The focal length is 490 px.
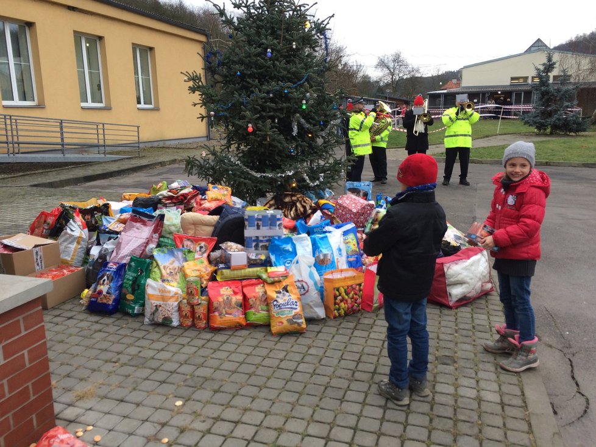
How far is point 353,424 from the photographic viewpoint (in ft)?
9.99

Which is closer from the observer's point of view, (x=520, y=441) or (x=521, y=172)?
(x=520, y=441)

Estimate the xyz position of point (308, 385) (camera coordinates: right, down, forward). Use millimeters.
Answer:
(71, 1151, 3469)

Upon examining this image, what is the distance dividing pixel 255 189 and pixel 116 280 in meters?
2.48

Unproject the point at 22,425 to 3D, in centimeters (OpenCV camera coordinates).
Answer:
(-150, 110, 267)

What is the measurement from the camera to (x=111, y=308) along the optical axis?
15.1ft

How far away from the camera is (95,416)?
3.10 m

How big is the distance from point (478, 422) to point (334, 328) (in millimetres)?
1573

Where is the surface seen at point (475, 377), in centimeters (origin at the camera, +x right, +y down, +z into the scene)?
(130, 113, 359)

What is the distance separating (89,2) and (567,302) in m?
17.7

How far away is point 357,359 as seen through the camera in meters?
3.85

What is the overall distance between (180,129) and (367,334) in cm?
2026

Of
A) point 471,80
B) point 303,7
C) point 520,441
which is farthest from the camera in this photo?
point 471,80

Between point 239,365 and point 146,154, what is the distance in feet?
52.2

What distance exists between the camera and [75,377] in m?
3.55

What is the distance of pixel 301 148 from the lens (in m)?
6.59

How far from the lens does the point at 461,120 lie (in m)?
11.8

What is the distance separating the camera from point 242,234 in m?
5.18

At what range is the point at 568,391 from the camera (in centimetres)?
349

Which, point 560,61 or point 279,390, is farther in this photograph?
point 560,61

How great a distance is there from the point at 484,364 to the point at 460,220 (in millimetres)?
4767

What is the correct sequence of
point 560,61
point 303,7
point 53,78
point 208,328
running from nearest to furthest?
point 208,328, point 303,7, point 53,78, point 560,61
